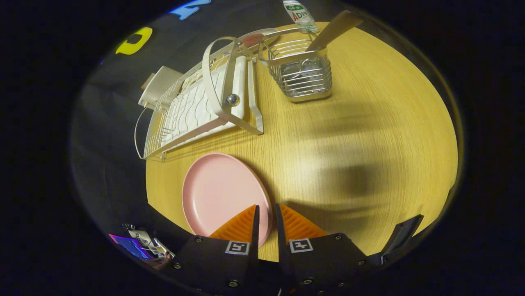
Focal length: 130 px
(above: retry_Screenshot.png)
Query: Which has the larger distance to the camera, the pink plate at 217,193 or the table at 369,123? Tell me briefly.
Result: The pink plate is more distant.
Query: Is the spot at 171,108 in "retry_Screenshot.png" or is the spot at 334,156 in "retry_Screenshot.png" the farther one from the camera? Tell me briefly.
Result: the spot at 171,108 in "retry_Screenshot.png"
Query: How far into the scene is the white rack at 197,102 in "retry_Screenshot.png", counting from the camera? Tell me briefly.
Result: Depth: 0.299 m.
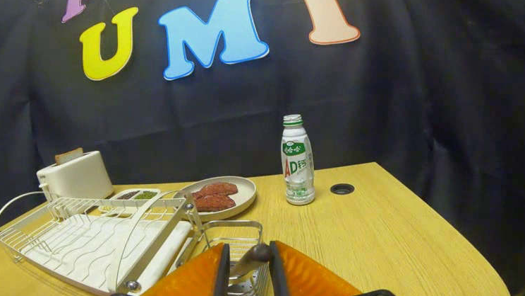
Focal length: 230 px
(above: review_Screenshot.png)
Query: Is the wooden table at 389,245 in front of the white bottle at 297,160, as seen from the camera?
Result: yes
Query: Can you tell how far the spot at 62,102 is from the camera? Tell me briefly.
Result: It's roughly 0.696 m from the lens.
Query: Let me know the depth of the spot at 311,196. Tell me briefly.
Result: 0.460 m.
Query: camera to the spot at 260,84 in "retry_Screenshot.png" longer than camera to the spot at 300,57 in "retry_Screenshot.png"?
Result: yes
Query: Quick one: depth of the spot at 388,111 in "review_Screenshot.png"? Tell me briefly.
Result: 0.637 m, roughly.
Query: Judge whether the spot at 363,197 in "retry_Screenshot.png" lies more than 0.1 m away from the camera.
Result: yes
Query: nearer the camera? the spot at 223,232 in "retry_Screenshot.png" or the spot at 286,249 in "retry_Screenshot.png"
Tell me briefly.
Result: That's the spot at 286,249 in "retry_Screenshot.png".
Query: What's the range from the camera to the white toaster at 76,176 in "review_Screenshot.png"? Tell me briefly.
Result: Its depth is about 0.475 m.
